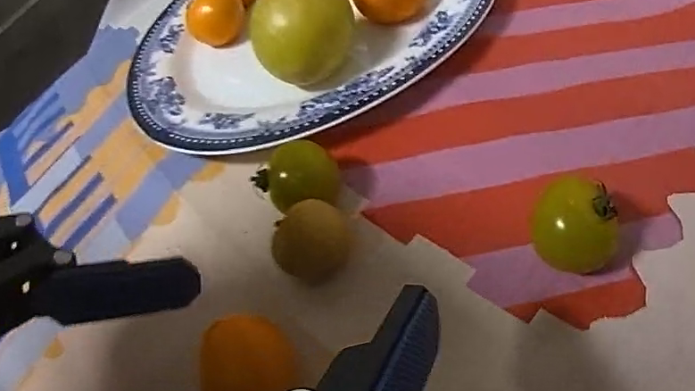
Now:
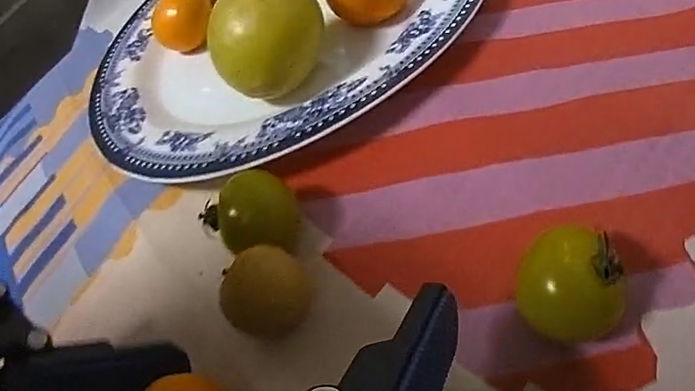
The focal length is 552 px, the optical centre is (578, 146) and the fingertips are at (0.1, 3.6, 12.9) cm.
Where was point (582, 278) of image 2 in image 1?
[585, 216]
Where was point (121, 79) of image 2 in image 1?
[156, 69]
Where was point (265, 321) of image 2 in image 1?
[311, 265]
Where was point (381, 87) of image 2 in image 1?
[407, 74]
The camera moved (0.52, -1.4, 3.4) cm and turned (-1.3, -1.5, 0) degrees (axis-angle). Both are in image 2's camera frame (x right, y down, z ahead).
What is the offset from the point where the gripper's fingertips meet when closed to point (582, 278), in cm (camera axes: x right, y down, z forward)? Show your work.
Match in image 1: (585, 216)
Lens distortion: small
Without the rotation = (585, 216) rotated by (1.3, 1.5, 0) degrees = (599, 203)
Shift in y = 203 - 278 = -75 px
Pixels from centre = 203 - 146 = 57 px
Depth = (focal length · move down - pixels from centre · move ahead) / shift = (552 · (-1.4) - 57 · 3.4) / (-75) = (-772.8 - 193.8) / (-75) = -966.6 / (-75) = 12.9 cm
Right of the camera = (x - centre x) · depth / focal length = (582 - 578) · 12.9 / 552 = 0.1 cm
Down from the camera = (y - centre y) · depth / focal length = (278 - 146) · 12.9 / 552 = 3.1 cm
Offset = (right, down, depth) - fingertips = (0.1, 3.1, 12.9) - (0.1, 3.6, 12.9) = (0.0, -0.5, 0.0) cm
Between the fingers? yes
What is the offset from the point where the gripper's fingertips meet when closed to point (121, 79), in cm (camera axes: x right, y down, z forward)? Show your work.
Match in image 1: (156, 69)
Lens distortion: too large to triangulate
Depth ≈ 20.4 cm
Right of the camera ≈ -22.9 cm
Down from the camera ≈ -3.3 cm
Offset = (right, down, depth) - fingertips = (-22.9, -3.3, 20.4) - (0.1, 3.6, 12.9) = (-23.0, -6.9, 7.5) cm
Between the fingers? no
